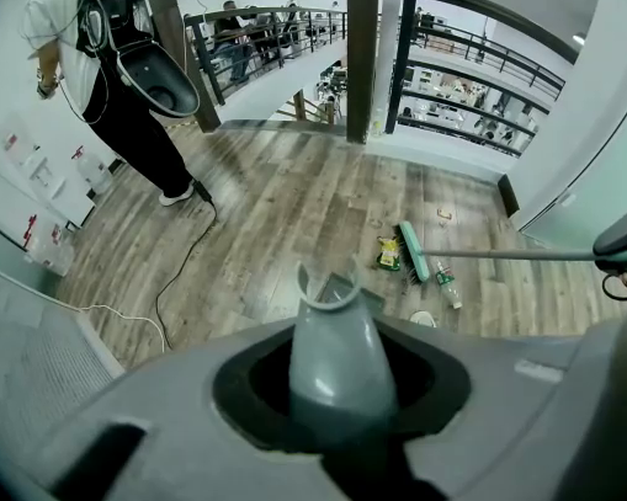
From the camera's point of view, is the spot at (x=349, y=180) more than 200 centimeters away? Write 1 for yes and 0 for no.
0
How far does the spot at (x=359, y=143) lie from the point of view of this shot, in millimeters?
around 1120 millimeters
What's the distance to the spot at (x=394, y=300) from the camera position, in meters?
around 0.703 meters
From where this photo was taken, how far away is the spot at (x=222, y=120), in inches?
around 57.9 inches
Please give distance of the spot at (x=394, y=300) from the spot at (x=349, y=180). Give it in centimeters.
around 68.3 centimeters
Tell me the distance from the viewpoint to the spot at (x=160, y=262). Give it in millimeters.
around 907 millimeters
